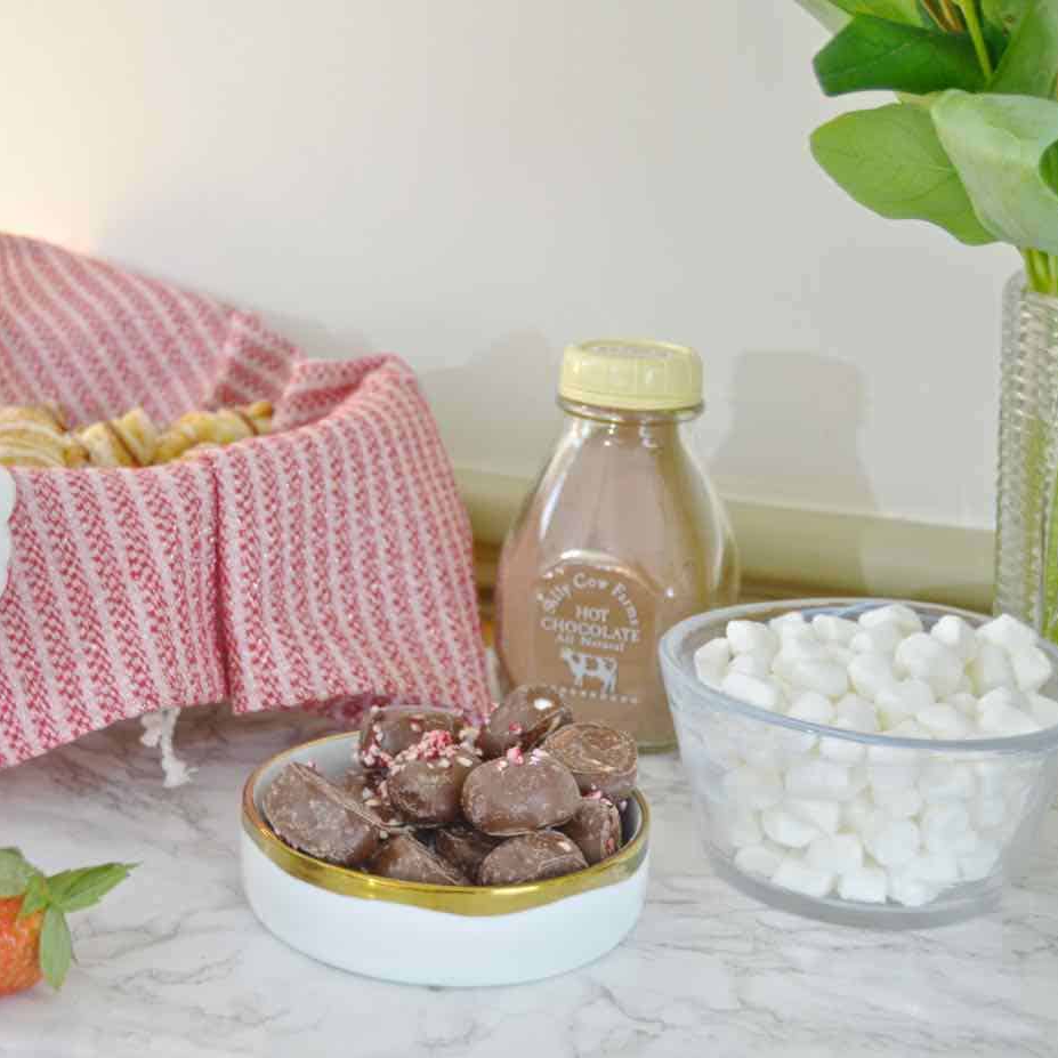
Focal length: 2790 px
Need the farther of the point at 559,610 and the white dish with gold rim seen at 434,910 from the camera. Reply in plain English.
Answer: It would be the point at 559,610.
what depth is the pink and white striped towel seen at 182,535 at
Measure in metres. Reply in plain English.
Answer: It's roughly 0.99m from the lens.
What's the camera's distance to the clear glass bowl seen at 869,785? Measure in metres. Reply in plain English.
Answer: Its depth is about 0.90m.
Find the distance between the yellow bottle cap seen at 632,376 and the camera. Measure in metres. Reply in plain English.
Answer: 1.01m.
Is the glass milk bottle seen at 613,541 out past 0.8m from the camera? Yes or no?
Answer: Yes.
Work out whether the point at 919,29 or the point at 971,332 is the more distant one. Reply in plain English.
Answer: It would be the point at 971,332.
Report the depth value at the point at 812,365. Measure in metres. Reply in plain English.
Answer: The point at 812,365 sits about 1.12m away.
